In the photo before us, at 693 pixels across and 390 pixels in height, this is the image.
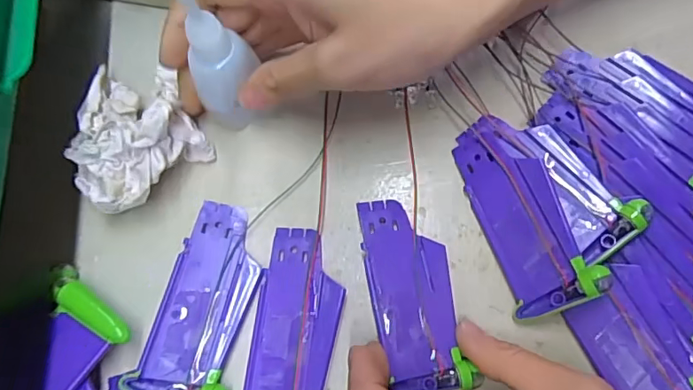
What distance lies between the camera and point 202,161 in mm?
269

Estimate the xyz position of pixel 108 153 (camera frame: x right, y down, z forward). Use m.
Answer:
(-0.107, -0.019, 0.245)

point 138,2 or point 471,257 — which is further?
point 138,2

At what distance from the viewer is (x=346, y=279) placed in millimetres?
242

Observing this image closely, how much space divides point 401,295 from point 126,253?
0.132m

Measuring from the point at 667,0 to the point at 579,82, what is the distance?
87 millimetres

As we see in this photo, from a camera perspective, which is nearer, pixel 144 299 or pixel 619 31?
pixel 144 299

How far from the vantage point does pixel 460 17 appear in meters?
0.211

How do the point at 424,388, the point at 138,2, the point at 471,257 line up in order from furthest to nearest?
the point at 138,2, the point at 471,257, the point at 424,388

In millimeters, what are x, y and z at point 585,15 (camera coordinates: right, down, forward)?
(135, -101, 278)

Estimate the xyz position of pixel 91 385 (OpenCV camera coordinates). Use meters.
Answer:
(-0.105, 0.079, 0.225)

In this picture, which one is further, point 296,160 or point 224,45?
point 296,160

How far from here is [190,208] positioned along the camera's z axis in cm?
26.2

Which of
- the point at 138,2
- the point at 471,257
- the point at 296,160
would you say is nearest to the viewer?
the point at 471,257

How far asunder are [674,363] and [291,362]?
0.528 feet

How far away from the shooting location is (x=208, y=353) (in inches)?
9.04

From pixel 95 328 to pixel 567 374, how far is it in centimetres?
19.3

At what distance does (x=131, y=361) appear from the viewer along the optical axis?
0.237 meters

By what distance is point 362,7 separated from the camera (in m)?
0.208

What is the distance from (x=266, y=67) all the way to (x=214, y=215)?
0.075 metres

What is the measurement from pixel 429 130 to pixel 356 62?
0.067 metres

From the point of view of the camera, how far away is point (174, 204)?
26.2 centimetres

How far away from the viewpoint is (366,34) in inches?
8.21
